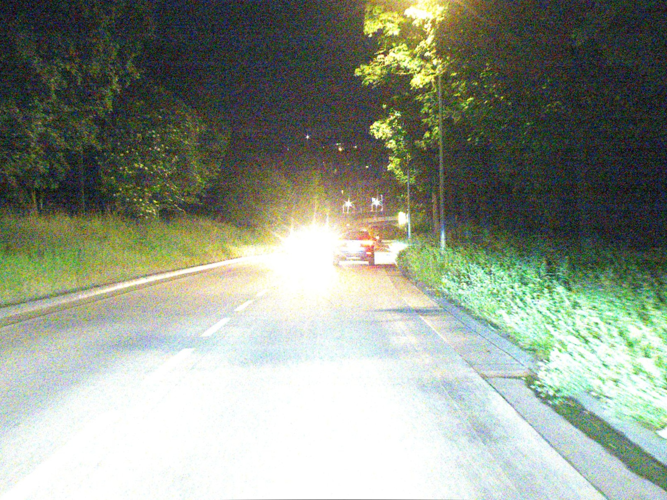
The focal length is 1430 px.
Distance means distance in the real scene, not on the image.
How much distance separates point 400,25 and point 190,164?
17.0 meters

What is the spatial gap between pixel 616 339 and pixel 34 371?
6489 millimetres

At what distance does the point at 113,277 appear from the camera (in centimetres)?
3468

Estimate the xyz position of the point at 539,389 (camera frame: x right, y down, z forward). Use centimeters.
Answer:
(194, 130, 1342)

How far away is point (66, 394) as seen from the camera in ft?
42.5

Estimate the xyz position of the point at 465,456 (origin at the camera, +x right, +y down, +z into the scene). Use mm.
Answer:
(888, 1375, 9601)

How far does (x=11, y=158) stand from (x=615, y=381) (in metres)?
23.5

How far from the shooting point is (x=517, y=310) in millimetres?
17826

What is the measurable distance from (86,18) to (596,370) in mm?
24600

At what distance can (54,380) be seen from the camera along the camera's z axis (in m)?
14.2

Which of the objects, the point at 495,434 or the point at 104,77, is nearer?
the point at 495,434

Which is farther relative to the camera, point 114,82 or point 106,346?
point 114,82

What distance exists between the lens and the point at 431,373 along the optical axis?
14844mm

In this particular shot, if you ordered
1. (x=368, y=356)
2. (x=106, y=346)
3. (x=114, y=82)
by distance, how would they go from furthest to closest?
(x=114, y=82), (x=106, y=346), (x=368, y=356)

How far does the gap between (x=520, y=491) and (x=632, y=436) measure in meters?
2.07

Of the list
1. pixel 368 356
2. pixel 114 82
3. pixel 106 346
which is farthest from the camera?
pixel 114 82

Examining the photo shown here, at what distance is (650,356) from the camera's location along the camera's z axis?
1124 cm

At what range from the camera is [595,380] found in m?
11.6

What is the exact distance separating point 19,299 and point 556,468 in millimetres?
17328

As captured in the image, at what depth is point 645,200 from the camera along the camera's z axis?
51.6 metres

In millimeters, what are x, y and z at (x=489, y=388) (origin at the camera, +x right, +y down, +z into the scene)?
(1479, 1301, 13545)

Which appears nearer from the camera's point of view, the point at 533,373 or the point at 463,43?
the point at 533,373

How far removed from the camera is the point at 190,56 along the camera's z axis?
6180cm
